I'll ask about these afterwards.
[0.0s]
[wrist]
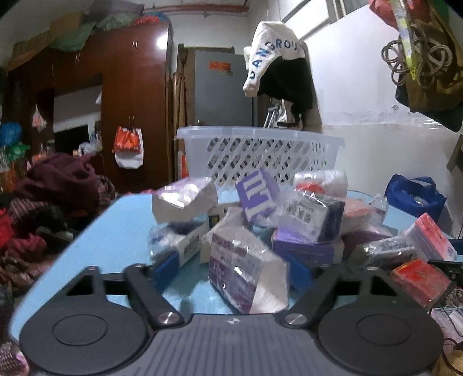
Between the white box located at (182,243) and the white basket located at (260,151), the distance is 7.6 in.
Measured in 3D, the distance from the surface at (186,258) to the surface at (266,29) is 59.5 in.
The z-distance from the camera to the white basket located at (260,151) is 12.3 in.
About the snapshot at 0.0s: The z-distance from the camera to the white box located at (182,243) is 7.2 in.
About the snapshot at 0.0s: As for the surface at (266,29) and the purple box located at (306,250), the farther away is the surface at (266,29).
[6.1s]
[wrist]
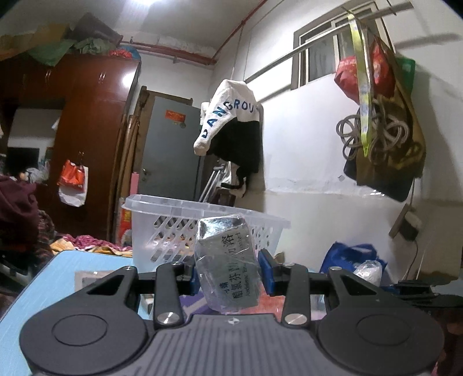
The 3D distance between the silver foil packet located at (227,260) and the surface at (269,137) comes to 56.7 in.
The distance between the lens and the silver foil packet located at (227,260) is 4.8 in.
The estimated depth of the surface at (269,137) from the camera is 56.7 in.
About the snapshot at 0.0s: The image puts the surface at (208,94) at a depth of 97.2 in.
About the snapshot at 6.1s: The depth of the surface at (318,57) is 44.5 in.
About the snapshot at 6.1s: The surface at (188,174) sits 111.3 in from the camera.
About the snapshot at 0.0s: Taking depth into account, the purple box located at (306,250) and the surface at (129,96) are 100.5 in apart.
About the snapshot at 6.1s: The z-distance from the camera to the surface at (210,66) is 113.3 in.
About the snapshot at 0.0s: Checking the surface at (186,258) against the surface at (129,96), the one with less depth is the surface at (186,258).
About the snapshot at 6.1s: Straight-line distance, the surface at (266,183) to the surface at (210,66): 100.9 in.
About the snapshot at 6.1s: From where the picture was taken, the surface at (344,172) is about 26.2 in away.
